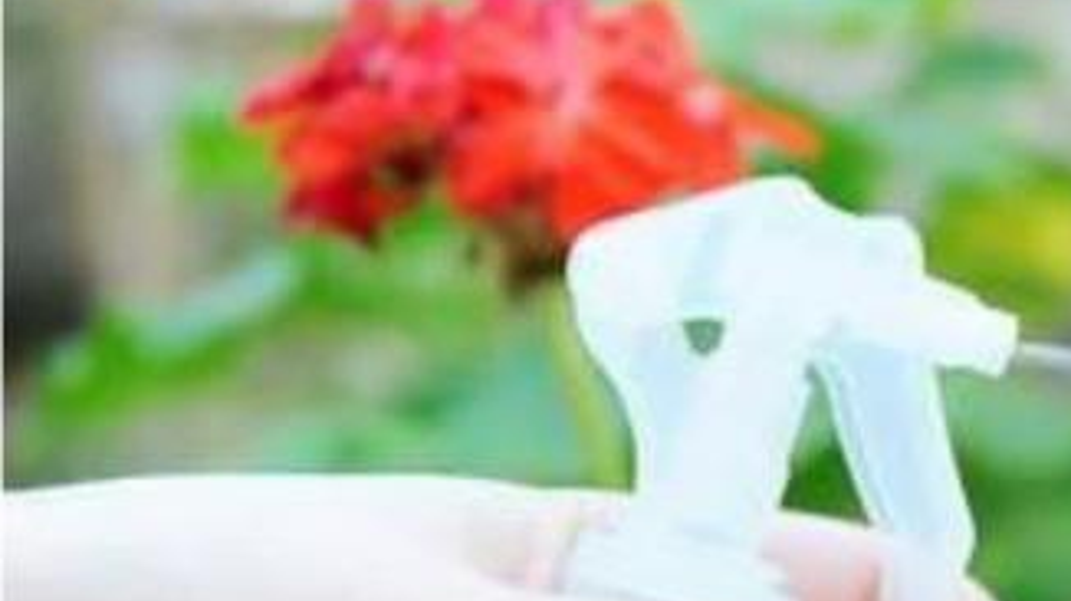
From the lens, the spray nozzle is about 0.85 m away.
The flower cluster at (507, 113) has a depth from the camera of 1.15 m.
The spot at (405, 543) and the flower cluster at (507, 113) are 0.27 m apart.
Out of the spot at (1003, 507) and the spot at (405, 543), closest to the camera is the spot at (405, 543).
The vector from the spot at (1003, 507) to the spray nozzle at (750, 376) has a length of 0.70 m.
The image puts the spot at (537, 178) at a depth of 1.15 m.
